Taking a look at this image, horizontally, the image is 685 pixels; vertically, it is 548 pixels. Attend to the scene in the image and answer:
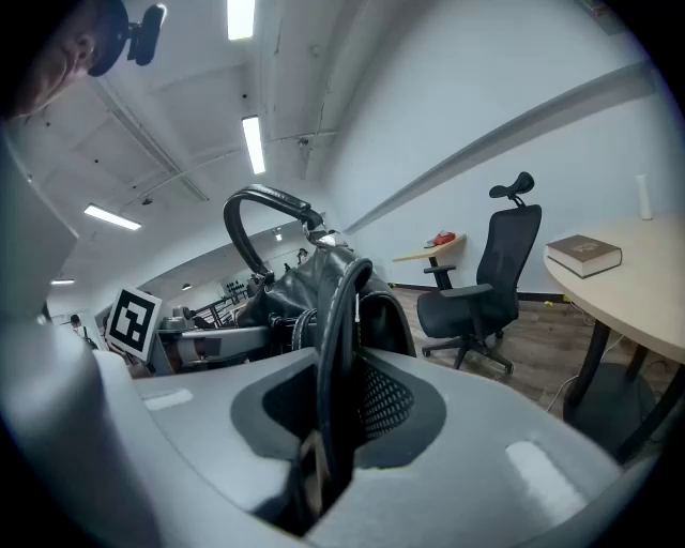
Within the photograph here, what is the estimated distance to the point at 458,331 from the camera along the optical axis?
2.160 ft

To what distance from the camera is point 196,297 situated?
129.57 inches

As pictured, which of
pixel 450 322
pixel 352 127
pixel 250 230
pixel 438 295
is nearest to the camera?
pixel 450 322

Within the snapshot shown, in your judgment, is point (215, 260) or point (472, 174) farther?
point (215, 260)

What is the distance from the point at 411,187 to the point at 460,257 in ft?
3.255

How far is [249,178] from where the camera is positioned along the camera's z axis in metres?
2.821

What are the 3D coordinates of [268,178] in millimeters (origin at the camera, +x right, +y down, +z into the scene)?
(-1647, -2024, 3053)

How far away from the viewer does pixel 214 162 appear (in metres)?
1.969

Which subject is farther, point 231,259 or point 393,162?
point 231,259

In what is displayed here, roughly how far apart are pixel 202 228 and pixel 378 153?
380.1cm

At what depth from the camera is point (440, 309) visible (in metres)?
0.850

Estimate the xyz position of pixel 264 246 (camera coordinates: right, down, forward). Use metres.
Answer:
(-2.014, -0.624, 3.867)

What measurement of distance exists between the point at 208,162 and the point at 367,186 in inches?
100.07

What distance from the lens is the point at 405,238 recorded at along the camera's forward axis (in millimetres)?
2210

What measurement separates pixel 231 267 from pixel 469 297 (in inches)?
173.56

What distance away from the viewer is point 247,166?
2.481m

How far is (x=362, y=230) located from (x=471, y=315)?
108.62 inches

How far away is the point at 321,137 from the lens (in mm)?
2311

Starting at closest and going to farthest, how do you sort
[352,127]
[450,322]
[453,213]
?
1. [450,322]
2. [453,213]
3. [352,127]

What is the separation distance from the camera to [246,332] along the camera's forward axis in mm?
154

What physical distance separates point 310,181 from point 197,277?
3.645m

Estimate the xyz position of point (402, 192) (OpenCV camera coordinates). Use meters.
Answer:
(0.755, -1.010, 1.880)

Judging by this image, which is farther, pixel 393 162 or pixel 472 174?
pixel 393 162
